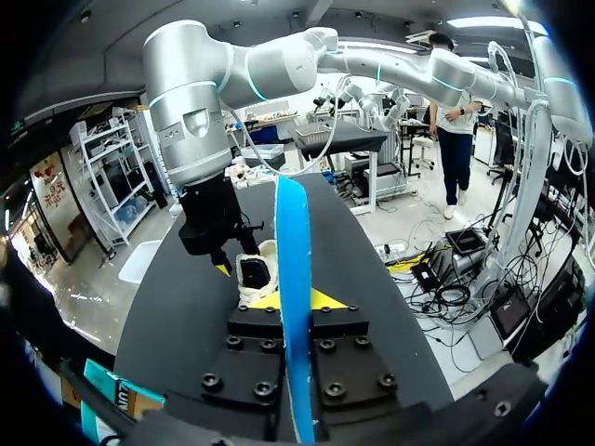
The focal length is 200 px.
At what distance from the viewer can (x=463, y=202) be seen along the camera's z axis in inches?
64.97

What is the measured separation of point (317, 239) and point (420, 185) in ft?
7.311

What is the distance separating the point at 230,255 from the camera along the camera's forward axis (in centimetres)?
51.0

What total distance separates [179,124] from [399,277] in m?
1.276

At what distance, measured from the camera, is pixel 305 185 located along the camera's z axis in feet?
2.557

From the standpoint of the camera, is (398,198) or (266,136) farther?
(266,136)

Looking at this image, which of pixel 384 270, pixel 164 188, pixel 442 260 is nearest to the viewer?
pixel 384 270

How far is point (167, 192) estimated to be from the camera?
3.329m

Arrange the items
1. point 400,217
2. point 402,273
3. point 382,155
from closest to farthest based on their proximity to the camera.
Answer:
1. point 402,273
2. point 400,217
3. point 382,155

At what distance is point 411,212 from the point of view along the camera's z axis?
1736 mm

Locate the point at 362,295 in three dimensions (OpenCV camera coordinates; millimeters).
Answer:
(121, 147, 345)

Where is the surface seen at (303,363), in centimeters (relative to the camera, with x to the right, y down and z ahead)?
(0.2, 8.1, 8.8)

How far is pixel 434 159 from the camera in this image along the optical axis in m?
2.677

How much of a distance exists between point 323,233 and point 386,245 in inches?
41.11

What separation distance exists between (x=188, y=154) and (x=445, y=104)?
629 millimetres

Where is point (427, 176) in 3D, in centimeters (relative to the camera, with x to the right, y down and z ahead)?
(177.9, -59.5, 227.9)

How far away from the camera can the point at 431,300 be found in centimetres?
86.2

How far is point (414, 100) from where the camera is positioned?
139.40 inches

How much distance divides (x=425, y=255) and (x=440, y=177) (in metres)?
1.781

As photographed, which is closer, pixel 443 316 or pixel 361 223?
pixel 443 316

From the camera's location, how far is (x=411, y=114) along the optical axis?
333.5 cm

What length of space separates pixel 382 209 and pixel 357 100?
1075 mm

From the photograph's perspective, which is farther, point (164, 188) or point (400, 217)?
point (164, 188)
